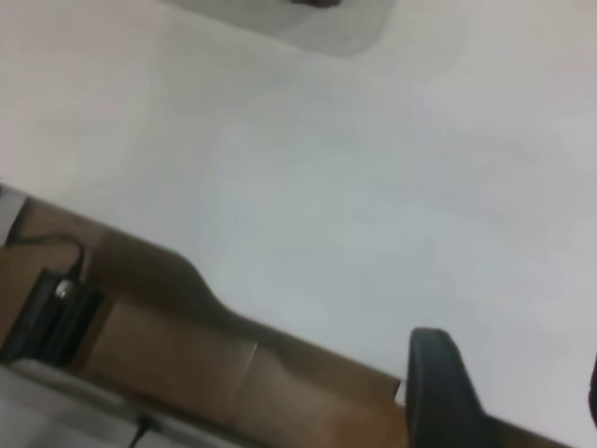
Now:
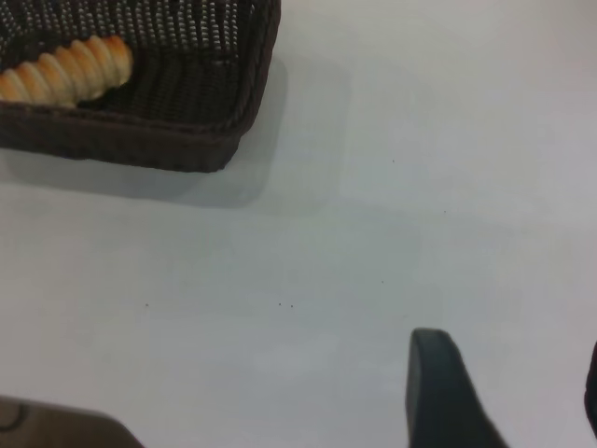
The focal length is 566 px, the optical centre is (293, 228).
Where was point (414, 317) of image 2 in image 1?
[515, 222]
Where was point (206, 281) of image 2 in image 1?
[296, 140]
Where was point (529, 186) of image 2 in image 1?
out of view
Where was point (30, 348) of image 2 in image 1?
[112, 177]
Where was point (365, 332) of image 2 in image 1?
[456, 228]
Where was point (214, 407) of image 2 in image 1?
[285, 272]
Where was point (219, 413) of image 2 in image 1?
[289, 279]
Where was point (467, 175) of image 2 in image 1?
out of view
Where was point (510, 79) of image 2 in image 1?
out of view
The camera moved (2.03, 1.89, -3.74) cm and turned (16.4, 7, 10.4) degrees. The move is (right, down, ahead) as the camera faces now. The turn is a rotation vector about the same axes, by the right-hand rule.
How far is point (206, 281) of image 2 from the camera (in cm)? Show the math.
In image 1: (296, 140)
Lens distortion: small
With the camera's turn undone = (296, 140) rotated by (-16.4, -7, -10.4) degrees = (225, 310)
Disparity in y = 310 - 281 = 29 px
Pixels from centre = 310 - 228 = 82 px
Depth = (focal length × move down - pixels from centre × move ahead) / disparity = (566 × 1.89 - 82 × (-3.74)) / 29 = (1069.74 - (-306.68)) / 29 = 1376.42 / 29 = 47.5 cm
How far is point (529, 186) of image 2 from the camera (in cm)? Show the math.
In image 1: out of view, so can't triangulate
Depth by eye ≈ 52.1 cm
